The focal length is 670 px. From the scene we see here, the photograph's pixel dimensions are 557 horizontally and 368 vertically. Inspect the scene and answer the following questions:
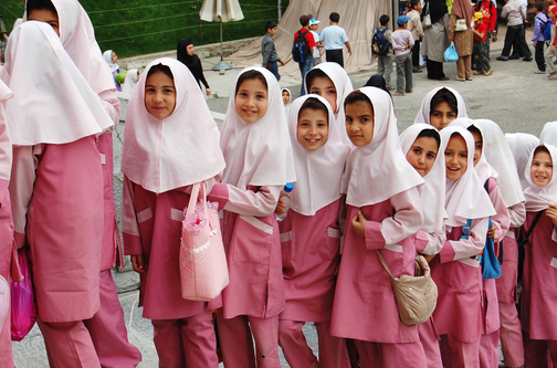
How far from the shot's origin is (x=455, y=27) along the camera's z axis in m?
12.3

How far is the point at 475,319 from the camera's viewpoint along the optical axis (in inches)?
144

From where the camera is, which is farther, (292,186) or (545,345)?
(545,345)

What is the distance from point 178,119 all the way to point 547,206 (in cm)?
236

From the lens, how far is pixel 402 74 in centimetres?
1184

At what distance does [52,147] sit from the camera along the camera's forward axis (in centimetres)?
282

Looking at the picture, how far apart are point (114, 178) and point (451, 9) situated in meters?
9.27

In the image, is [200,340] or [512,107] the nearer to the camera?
[200,340]

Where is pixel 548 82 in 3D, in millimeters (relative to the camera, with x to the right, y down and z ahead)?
(4912, -1851, 12300)

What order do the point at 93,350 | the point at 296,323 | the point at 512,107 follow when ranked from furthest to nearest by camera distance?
the point at 512,107 → the point at 296,323 → the point at 93,350

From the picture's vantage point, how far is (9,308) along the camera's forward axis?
8.69 feet

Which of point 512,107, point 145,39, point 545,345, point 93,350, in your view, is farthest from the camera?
point 145,39

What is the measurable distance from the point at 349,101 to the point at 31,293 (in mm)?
1761

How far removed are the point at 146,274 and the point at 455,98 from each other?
2.26 meters

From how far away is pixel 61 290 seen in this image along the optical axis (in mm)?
2844

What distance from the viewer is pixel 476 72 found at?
1337 cm

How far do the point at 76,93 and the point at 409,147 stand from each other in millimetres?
1737

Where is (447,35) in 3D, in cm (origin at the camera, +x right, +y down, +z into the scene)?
(316, -278, 1262)

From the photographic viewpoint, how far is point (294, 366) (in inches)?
140

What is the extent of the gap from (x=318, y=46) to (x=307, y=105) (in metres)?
9.05

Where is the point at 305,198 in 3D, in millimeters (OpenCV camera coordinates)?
(139, 74, 3455)

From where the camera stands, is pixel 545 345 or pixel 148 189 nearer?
pixel 148 189

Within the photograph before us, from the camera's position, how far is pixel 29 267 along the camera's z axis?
2.89 meters
